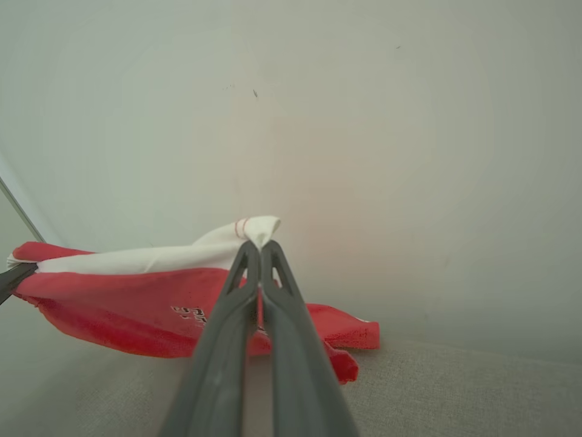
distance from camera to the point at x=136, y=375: 13.0 inches
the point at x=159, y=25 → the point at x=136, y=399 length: 17.1 inches
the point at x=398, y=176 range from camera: 12.3 inches
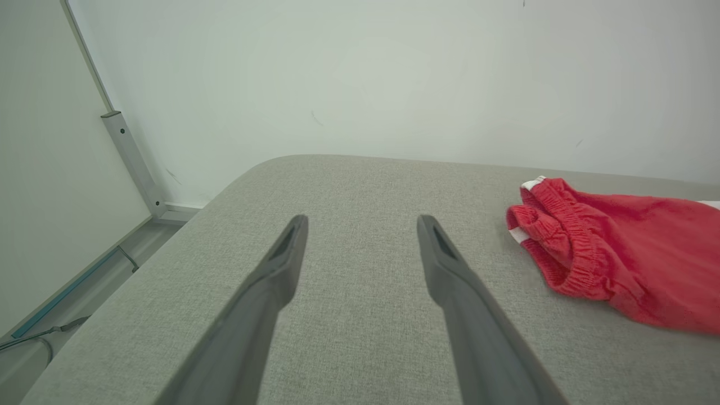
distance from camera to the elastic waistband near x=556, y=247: 8.5 inches
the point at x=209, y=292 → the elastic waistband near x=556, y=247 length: 11.5 inches
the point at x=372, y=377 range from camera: 6.9 inches
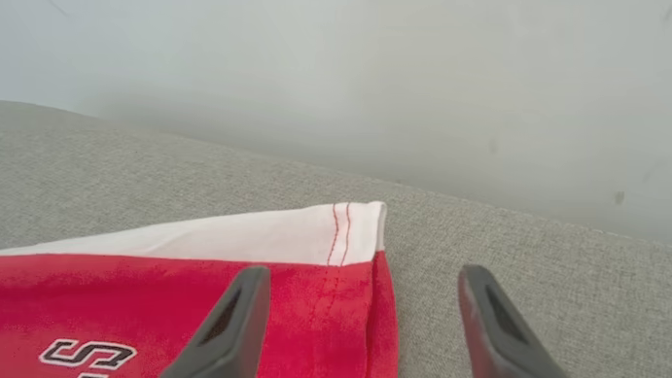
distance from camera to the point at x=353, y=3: 11.8 inches
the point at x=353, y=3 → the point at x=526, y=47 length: 4.2 inches
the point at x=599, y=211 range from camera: 11.8 inches
